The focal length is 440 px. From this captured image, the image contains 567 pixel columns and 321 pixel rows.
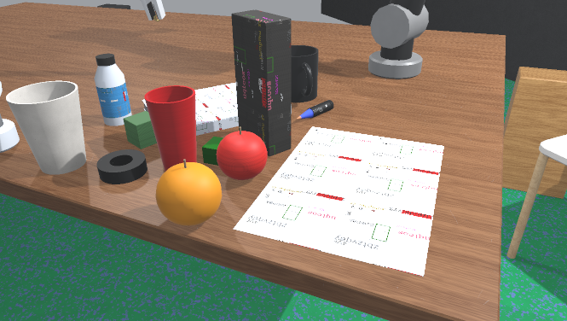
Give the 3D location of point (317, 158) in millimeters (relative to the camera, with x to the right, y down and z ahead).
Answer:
(49, -3, 645)

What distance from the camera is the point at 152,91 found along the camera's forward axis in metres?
0.582

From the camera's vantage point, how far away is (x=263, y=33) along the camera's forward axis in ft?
1.856

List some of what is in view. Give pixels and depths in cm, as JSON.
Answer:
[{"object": "box", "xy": [263, 77], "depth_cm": 59.7}, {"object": "mug", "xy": [303, 72], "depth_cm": 81.1}, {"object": "cup", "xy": [173, 123], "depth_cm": 55.9}, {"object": "bottle", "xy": [112, 90], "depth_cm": 72.4}]

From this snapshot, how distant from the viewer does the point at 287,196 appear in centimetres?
55.8

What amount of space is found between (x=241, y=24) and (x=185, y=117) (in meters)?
0.154

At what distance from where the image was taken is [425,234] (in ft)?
1.612

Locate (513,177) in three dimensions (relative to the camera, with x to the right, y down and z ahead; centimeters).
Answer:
(102.7, 7.4, 199.6)

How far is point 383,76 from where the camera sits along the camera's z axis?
951mm

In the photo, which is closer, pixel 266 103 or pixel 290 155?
pixel 266 103

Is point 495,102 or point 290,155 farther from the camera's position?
point 495,102

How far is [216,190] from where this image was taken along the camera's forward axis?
0.487 meters

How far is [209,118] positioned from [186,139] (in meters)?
0.156

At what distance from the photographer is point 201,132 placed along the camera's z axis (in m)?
0.719

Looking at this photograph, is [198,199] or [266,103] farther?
[266,103]

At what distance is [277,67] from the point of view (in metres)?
0.594

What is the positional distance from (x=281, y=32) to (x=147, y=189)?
0.273 m

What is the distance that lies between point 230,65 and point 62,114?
0.539 metres
